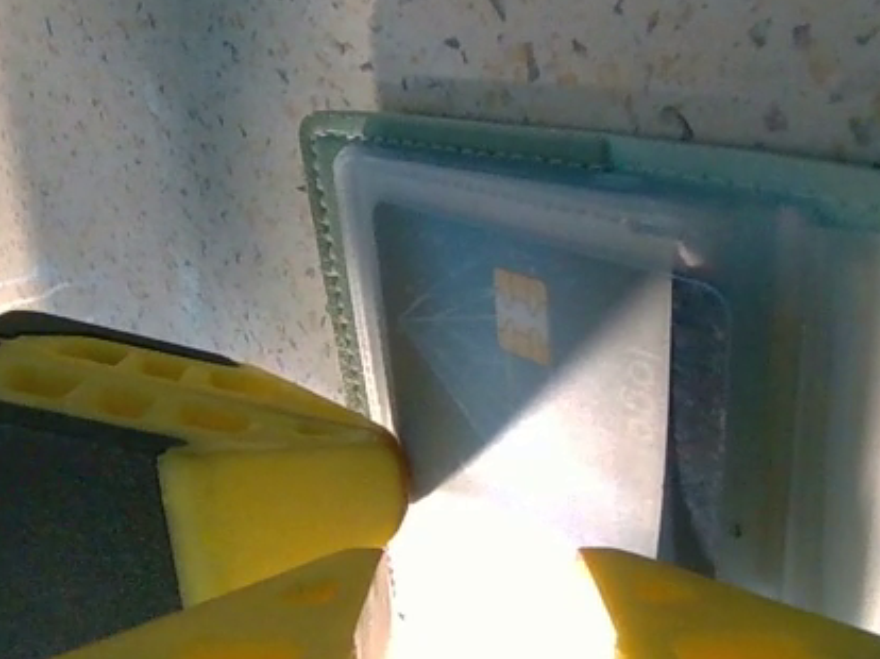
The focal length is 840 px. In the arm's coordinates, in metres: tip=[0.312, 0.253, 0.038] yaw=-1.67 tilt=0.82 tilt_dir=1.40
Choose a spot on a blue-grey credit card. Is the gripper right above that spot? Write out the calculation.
Blue-grey credit card: at (498, 339)
Spot straight below the gripper: (583, 519)
Error right in the picture ≈ -0.013 m
Error up in the picture ≈ 0.021 m
Picture right, in the arm's axes = (cos(yaw), sin(yaw)) = (cos(-1.67), sin(-1.67)) = (-0.099, -0.995)
Picture up, in the arm's axes = (-sin(yaw), cos(yaw)) = (0.995, -0.099)
Move = error right * picture right + error up * picture up = -0.013 * (-0.099, -0.995) + 0.021 * (0.995, -0.099) = (0.022, 0.011) m
Goal = tip + move = (0.312, 0.253) + (0.022, 0.011) = (0.334, 0.264) m
Distance to move = sqrt(0.022^2 + 0.011^2) = 0.025 m
Lined up (within 0.02 m)? 0.025 >= 0.02, so no
